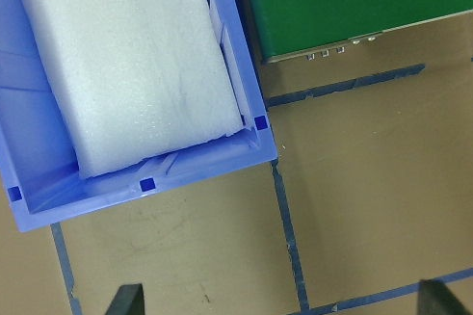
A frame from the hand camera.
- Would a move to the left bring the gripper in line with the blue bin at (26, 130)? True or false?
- true
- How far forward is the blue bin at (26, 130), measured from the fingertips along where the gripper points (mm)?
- 205 mm
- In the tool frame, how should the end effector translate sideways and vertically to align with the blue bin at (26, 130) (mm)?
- 187 mm left, then 38 mm up
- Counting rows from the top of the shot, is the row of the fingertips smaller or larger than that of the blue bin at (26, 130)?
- larger
